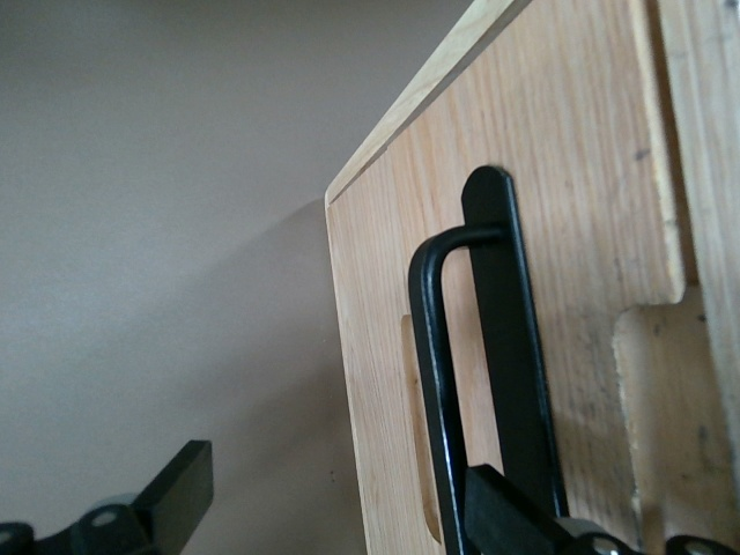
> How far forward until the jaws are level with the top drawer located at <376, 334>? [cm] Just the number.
13.9
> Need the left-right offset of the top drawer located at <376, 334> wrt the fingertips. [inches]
right 0.6
